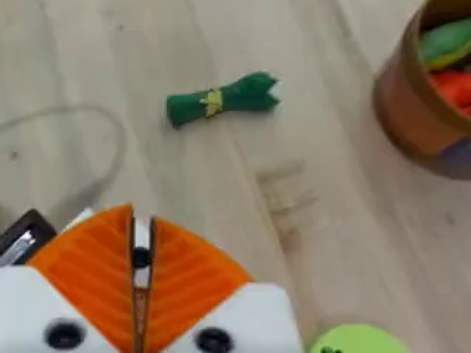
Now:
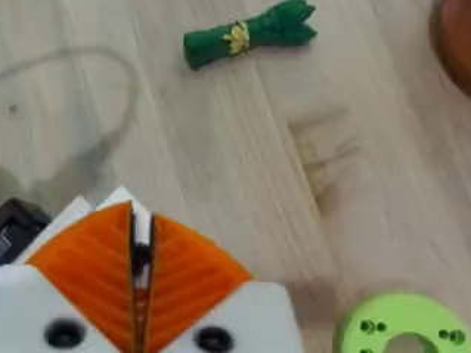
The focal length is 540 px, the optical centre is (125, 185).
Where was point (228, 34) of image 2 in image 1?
[204, 99]
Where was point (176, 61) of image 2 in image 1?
[160, 120]
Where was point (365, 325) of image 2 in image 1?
[324, 352]
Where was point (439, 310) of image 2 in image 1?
[388, 340]
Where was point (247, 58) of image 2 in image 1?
[220, 119]
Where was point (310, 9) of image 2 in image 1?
[273, 81]
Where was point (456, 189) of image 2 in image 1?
[400, 236]
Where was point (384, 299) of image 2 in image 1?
[341, 328]
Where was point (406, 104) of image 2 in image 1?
[355, 162]
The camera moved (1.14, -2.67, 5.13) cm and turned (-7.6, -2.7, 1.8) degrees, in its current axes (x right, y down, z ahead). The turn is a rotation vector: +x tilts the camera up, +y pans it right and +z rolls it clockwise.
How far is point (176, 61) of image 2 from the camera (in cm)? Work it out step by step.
Match in image 1: (160, 120)
Lens distortion: small
Without the rotation = (160, 120) rotated by (7.6, 2.7, -1.8) degrees = (184, 44)
Parallax in y = 44 - 61 = -17 px
Pixels from centre = 44 - 185 = -141 px
Depth = (focal length × move down - pixels from centre × move ahead) / parallax = (540 × (-2.67) - (-141) × 5.13) / (-17) = (-1441.8 - (-723.33)) / (-17) = -718.47 / (-17) = 42.3 cm
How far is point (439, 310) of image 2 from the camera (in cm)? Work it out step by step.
Match in image 1: (388, 340)
Lens distortion: small
Without the rotation = (388, 340) rotated by (7.6, 2.7, -1.8) degrees = (416, 259)
Parallax in y = 259 - 310 = -51 px
Pixels from centre = 259 - 185 = 74 px
Depth = (focal length × move down - pixels from centre × move ahead) / parallax = (540 × (-2.67) - 74 × 5.13) / (-51) = (-1441.8 - 379.62) / (-51) = -1821.42 / (-51) = 35.7 cm
